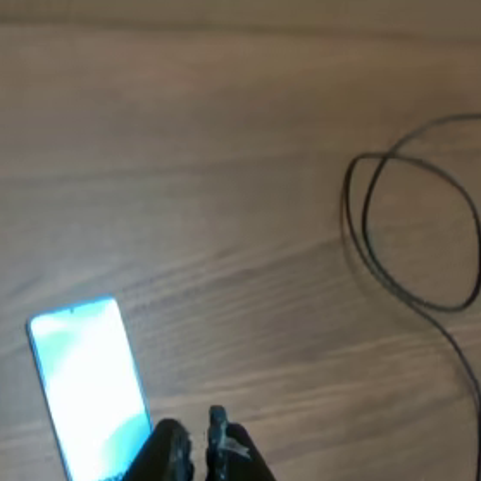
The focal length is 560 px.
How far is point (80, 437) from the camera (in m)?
0.446
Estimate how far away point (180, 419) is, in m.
0.485
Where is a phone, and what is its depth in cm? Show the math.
Location: (76, 333)
Opposite edges: (50, 416), (141, 391)
Apparent span = √((141 − 50)² + (416 − 391)²) = 94 px
True span ≈ 7.6 cm
Distance = focal length × true span ÷ apparent span = 560 × 7.6 ÷ 94 = 45.3 cm
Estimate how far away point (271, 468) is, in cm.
50.3
